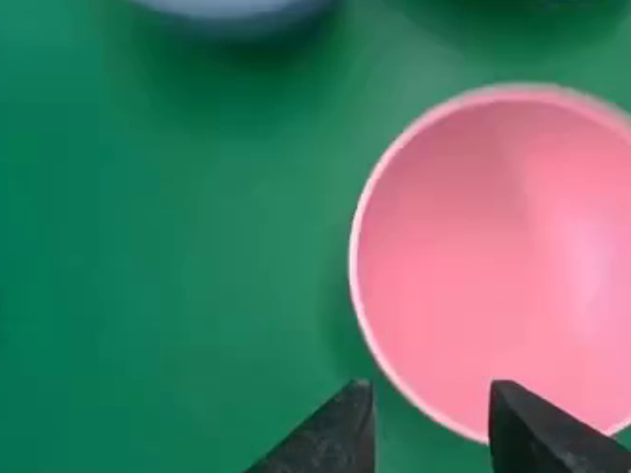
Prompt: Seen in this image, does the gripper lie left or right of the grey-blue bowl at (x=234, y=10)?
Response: right

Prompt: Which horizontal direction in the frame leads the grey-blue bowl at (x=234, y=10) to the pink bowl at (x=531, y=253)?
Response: right

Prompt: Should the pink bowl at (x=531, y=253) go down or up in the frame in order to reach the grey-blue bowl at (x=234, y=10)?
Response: up

